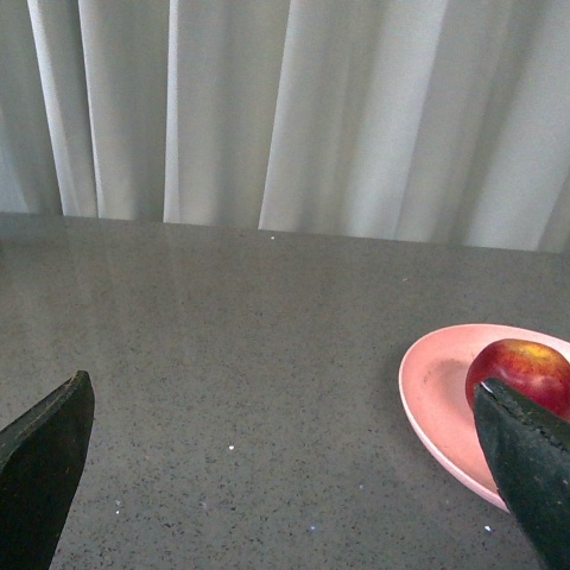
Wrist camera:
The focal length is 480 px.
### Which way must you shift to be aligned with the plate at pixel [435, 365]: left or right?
Should be right.

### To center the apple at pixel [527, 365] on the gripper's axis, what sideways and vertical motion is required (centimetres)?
To line the gripper up with the apple at pixel [527, 365] in its own frame, it should move 22.0 centimetres right and 16.4 centimetres down.

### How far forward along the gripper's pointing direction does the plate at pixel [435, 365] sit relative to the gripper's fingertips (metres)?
Something like 0.286 metres.

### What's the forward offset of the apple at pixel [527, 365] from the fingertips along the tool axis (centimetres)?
It's 21.1 centimetres.

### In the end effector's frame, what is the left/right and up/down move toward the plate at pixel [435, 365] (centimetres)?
It's 18.7 centimetres right and 22.3 centimetres down in the gripper's frame.

